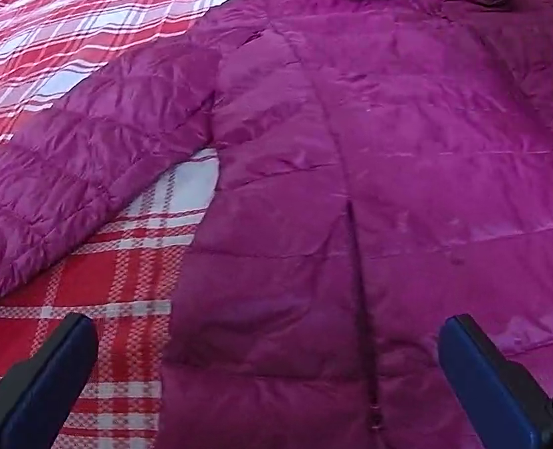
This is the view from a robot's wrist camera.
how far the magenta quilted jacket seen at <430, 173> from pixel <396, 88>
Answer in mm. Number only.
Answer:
71
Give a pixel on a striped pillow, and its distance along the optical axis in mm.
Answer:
No striped pillow in view.
